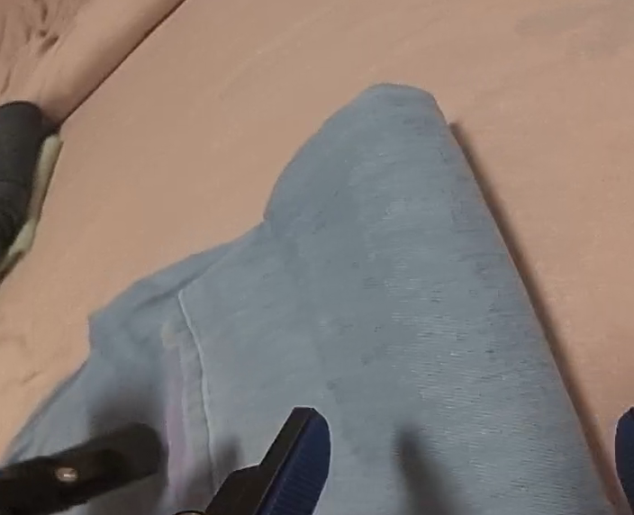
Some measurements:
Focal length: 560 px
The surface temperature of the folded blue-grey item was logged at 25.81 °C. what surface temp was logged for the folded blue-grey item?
It was logged at 25.81 °C.
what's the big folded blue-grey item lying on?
on the peach-pink sheet
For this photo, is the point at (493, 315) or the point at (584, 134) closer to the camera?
The point at (493, 315) is closer to the camera.
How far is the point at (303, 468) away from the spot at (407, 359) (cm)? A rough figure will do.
Looks like 7cm.
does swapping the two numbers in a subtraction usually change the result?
Yes, swapping them flips the sign unless the numbers are equal.
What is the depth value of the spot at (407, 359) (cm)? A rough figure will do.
Maybe 17cm.
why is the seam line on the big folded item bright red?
It isn't red, the seam line is whitish.
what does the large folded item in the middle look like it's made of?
It looks like a woven, denim-like fabric.
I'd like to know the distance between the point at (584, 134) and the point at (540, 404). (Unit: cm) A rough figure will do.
They're about 10cm apart.
